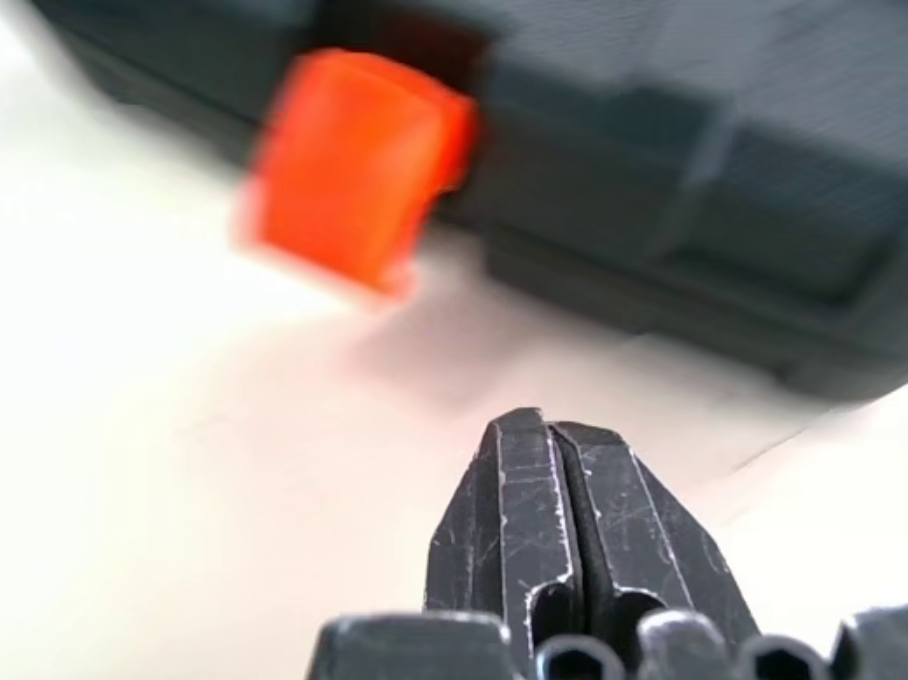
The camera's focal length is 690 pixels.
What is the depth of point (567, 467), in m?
0.08
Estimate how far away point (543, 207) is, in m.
0.13
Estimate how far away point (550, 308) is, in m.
0.16
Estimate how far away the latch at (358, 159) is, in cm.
11.6
